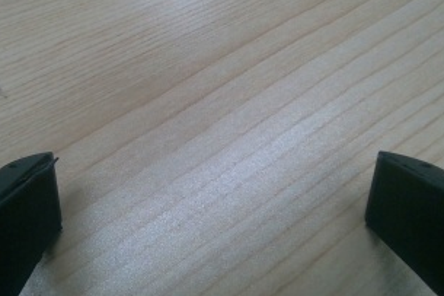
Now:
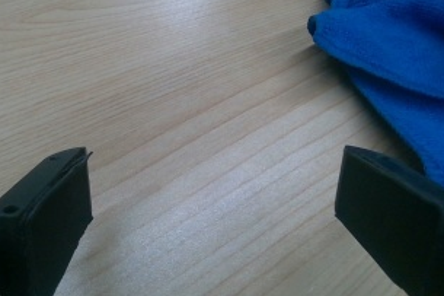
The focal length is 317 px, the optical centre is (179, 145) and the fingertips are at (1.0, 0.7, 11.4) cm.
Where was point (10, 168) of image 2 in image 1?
[35, 114]
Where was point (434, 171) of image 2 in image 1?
out of view
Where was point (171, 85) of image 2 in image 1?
[206, 17]
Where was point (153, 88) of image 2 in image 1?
[185, 21]
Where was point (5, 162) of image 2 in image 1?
[28, 108]
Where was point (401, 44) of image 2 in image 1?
out of view
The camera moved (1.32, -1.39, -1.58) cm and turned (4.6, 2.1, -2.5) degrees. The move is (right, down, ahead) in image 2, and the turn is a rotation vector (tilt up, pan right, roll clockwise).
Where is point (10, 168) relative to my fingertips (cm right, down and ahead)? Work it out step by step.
Match in image 1: (35, 114)
Lens distortion: small
Without the rotation = (35, 114) rotated by (-4.6, -2.1, 2.5) degrees = (23, 133)
Parallax in y = 133 - 168 = -35 px
Pixels from centre = 133 - 145 = -12 px
Depth = (focal length * move down - pixels from centre * move ahead) / parallax = (317 * (-1.39) - (-12) * (-1.58)) / (-35) = (-440.63 - 18.96) / (-35) = -459.59 / (-35) = 13.1 cm
Right of the camera = (x - centre x) * depth / focal length = (10 - 179) * 13.1 / 317 = -7.0 cm
Down from the camera = (y - centre y) * depth / focal length = (168 - 145) * 13.1 / 317 = 1.0 cm
From the fingertips = (right, down, depth) - fingertips = (-7.0, 1.0, 13.1) - (1.0, 0.7, 11.4) = (-8.0, 0.3, 1.7) cm
Between the fingers? no
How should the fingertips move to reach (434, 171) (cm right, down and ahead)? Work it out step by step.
Match in image 1: out of view, so can't triangulate
Depth by eye ≈ 12.2 cm
Right of the camera = (x - centre x) * depth / focal length = (434 - 179) * 12.2 / 317 = 9.8 cm
Down from the camera = (y - centre y) * depth / focal length = (171 - 145) * 12.2 / 317 = 1.0 cm
From the fingertips = (right, down, depth) - fingertips = (9.8, 1.0, 12.2) - (1.0, 0.7, 11.4) = (8.8, 0.3, 0.8) cm
Between the fingers? no
